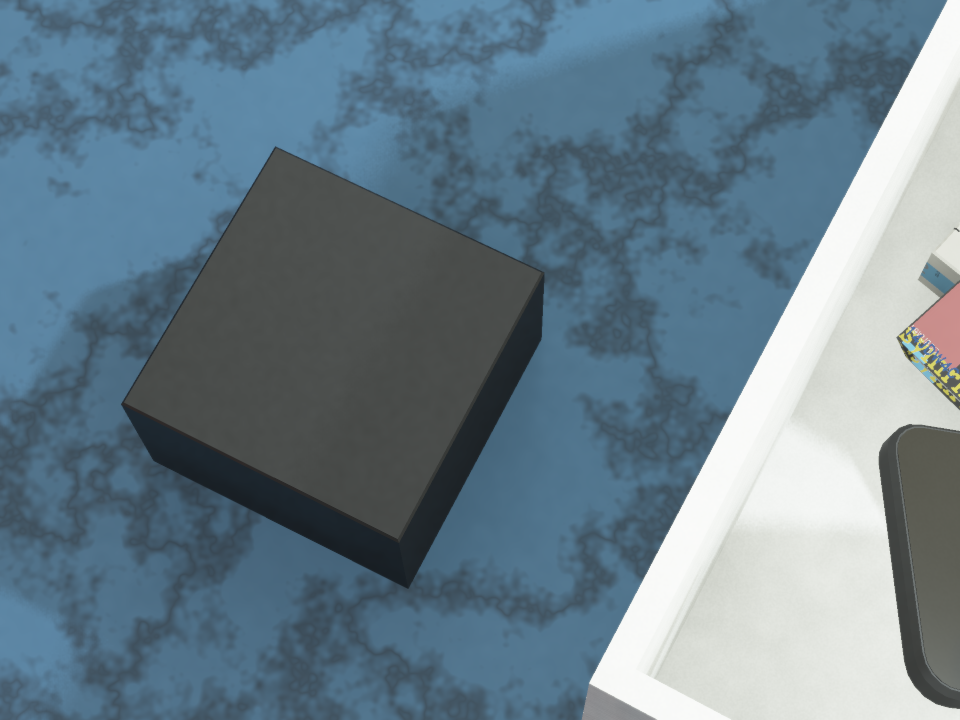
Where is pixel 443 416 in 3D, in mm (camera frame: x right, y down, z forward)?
(-12, 18, 644)

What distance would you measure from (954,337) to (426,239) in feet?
0.591

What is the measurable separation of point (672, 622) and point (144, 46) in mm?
333

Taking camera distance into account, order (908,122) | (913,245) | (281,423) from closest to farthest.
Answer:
1. (908,122)
2. (281,423)
3. (913,245)

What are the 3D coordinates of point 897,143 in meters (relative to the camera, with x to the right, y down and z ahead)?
(0.103, -0.053, 0.503)

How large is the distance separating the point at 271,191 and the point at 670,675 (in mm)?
208

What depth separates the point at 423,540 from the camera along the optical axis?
674mm

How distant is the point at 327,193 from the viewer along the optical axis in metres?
0.670

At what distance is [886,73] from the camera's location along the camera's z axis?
75.4 centimetres

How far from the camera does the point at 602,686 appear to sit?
1.507ft

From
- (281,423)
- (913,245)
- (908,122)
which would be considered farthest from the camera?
(913,245)

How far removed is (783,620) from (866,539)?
0.041 meters

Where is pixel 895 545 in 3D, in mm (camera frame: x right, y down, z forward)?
(104, 46, 509)

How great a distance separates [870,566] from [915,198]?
0.138 meters

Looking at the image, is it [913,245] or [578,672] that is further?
[913,245]

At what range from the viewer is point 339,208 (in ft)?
2.192

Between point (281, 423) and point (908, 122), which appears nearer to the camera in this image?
point (908, 122)

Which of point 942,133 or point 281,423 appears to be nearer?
point 281,423

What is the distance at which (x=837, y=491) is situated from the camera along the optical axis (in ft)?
2.290

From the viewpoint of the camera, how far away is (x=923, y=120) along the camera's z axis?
528 mm

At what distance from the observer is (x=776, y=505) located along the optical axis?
69.7 centimetres

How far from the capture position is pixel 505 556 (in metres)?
0.695

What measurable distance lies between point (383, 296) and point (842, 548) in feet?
0.588
